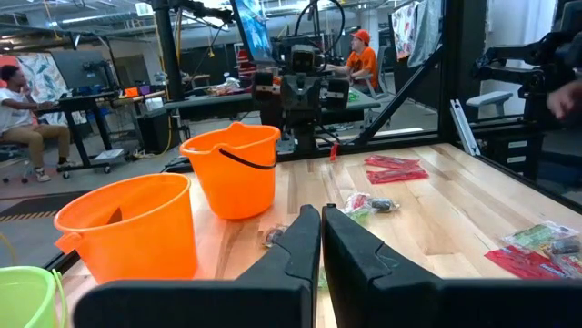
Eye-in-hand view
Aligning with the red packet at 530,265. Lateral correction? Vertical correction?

Right: 24.9 cm and down: 15.5 cm

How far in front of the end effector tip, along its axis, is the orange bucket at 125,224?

Approximately 15.4 cm

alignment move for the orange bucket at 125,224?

Left: 17.6 cm and down: 9.6 cm

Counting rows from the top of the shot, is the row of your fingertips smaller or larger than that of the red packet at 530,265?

Smaller

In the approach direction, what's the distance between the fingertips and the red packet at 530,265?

Approximately 16.8 cm

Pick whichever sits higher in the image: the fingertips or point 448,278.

The fingertips

